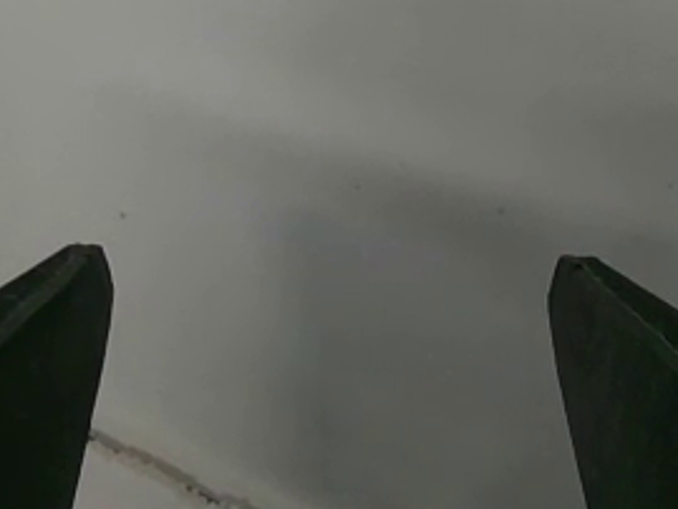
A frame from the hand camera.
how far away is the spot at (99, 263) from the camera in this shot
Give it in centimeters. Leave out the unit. 14.8
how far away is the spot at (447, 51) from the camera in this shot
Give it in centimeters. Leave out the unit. 19.0
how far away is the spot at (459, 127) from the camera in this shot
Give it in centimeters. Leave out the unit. 19.2
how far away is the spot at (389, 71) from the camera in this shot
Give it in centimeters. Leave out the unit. 19.6
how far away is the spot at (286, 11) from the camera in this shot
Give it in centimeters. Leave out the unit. 20.3
